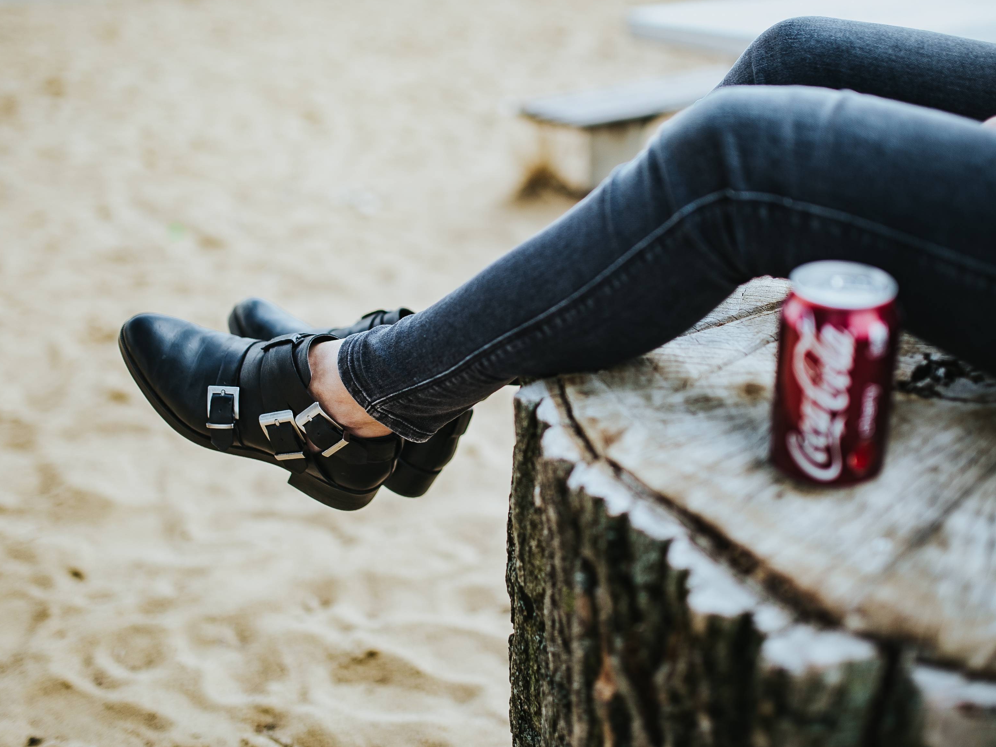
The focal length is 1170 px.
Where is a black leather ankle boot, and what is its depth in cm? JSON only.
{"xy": [254, 406], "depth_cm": 99.4}
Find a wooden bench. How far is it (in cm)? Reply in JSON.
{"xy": [621, 113], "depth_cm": 229.8}
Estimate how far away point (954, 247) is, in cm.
74.1
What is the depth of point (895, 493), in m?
0.749
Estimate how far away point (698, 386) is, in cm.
86.4
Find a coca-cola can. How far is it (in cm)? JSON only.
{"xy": [835, 374], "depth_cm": 69.9}
